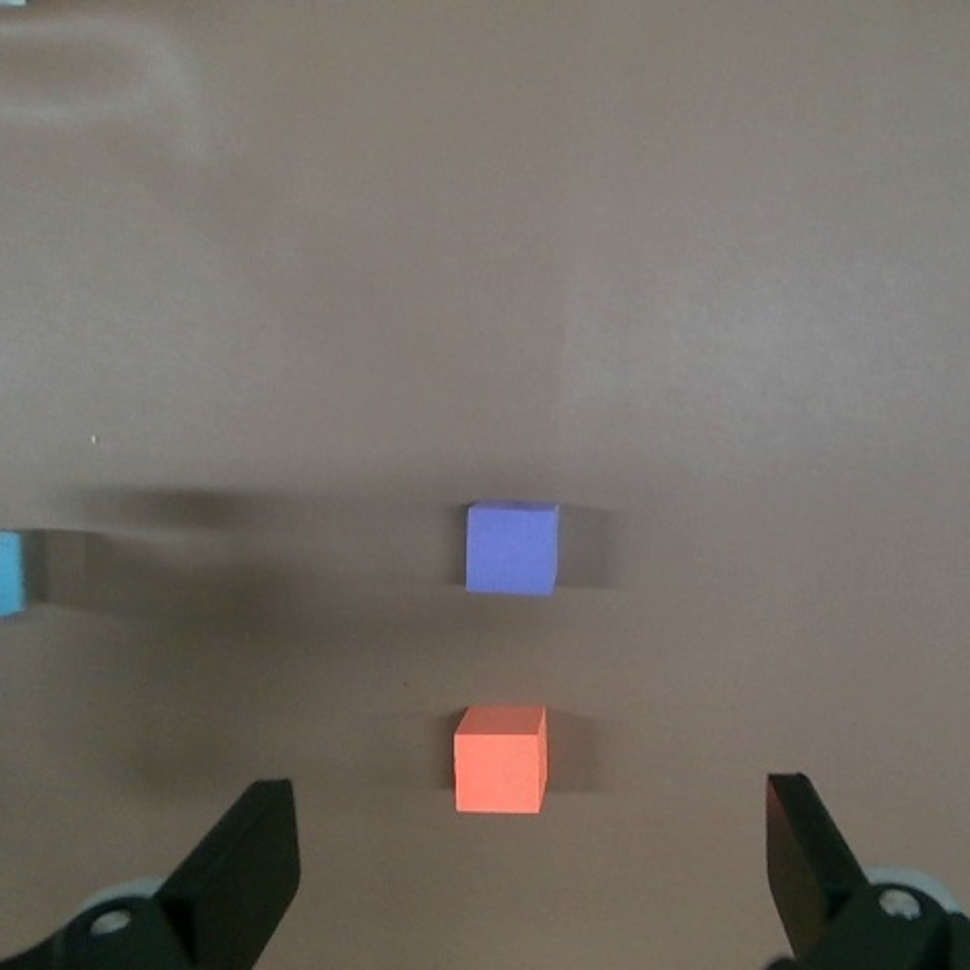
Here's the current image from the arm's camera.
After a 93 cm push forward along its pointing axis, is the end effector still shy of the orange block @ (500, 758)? Nope.
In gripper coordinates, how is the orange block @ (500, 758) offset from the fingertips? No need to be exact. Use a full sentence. The hand-frame displacement from the fingertips to the orange block @ (500, 758) is 2 in to the left, 7 in down and 16 in forward.
